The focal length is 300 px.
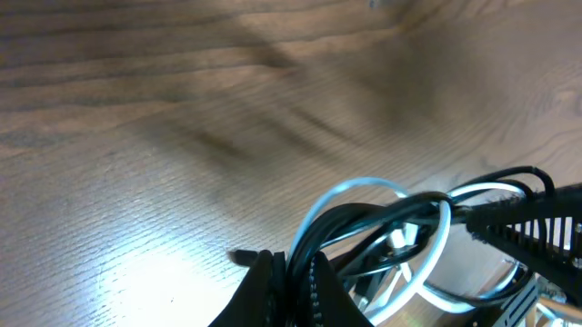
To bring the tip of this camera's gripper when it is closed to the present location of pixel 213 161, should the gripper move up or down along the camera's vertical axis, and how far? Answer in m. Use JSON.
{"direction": "up", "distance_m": 0.036}

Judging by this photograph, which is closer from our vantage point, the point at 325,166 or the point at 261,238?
the point at 261,238

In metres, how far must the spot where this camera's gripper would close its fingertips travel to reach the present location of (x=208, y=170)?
0.148

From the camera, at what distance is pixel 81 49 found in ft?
0.601

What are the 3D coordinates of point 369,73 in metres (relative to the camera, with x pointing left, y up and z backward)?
(-0.077, 0.092, -0.299)

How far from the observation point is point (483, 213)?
0.214 metres

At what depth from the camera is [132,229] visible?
203 millimetres

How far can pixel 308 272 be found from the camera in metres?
0.086

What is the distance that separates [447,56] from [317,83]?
0.197 meters

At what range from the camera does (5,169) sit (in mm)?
169

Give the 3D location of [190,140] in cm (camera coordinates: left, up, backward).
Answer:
(7.6, 1.7, -21.8)

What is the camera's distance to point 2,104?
0.167 m

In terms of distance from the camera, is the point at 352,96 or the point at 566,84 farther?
the point at 566,84

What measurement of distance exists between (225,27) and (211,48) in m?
0.021

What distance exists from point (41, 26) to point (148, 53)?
58mm

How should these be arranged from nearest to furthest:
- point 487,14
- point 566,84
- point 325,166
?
point 325,166 → point 487,14 → point 566,84

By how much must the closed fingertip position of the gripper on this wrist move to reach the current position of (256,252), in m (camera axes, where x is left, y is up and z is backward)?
(0.030, -0.041, -0.154)

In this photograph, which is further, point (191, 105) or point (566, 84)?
point (566, 84)

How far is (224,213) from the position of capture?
0.767 feet

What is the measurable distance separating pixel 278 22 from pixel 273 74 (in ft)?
0.147

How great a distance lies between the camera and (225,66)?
228 millimetres

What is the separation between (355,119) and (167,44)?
177 mm

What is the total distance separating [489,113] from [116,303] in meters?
0.477

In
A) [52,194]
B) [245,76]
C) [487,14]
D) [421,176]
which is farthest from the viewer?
[487,14]

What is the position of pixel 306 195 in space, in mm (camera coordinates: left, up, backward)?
(-12, -29, -270)

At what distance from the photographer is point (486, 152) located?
411mm

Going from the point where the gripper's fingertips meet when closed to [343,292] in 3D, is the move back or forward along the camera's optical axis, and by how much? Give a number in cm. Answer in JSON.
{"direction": "back", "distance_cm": 2.8}
